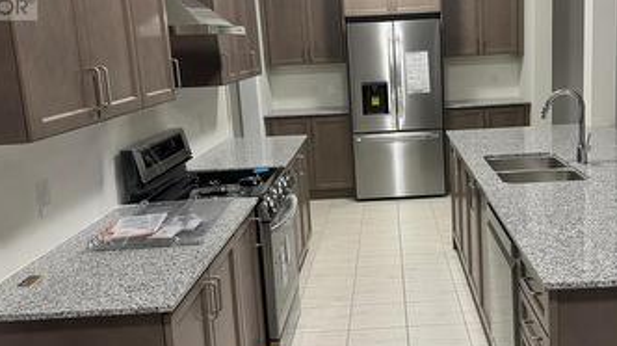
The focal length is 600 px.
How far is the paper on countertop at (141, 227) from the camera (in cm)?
227.9
